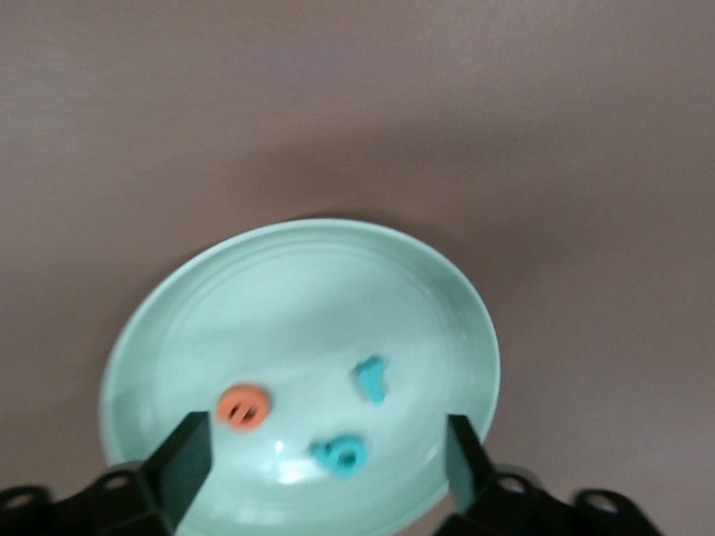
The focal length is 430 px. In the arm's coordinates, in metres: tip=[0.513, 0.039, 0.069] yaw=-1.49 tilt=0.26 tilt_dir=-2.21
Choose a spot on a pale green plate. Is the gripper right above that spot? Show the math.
Pale green plate: at (284, 306)
Spot straight below the gripper: (312, 345)
Error right in the image ≈ -0.013 m
Error up in the image ≈ 0.024 m
Image right, in the arm's axes = (cos(yaw), sin(yaw)) = (cos(-1.49), sin(-1.49)) = (0.081, -0.997)
Image up, in the arm's axes = (-sin(yaw), cos(yaw)) = (0.997, 0.081)
Move = error right · image right + error up · image up = -0.013 · (0.081, -0.997) + 0.024 · (0.997, 0.081) = (0.023, 0.015) m
New position = tip + move = (0.513, 0.039) + (0.023, 0.015) = (0.536, 0.054) m
Length of the move = √(0.023² + 0.015²) = 0.027 m
Lined up (within 0.02 m)? 0.027 ≥ 0.02, so no
